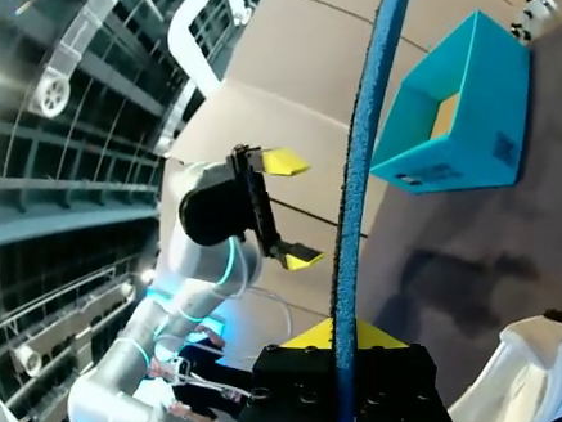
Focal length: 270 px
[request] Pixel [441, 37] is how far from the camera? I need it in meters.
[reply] 1.382
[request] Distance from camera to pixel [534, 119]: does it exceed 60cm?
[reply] No.
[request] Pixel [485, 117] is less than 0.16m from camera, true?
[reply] No.
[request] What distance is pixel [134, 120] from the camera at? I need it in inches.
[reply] 191.4
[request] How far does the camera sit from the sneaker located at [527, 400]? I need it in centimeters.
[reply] 12.1
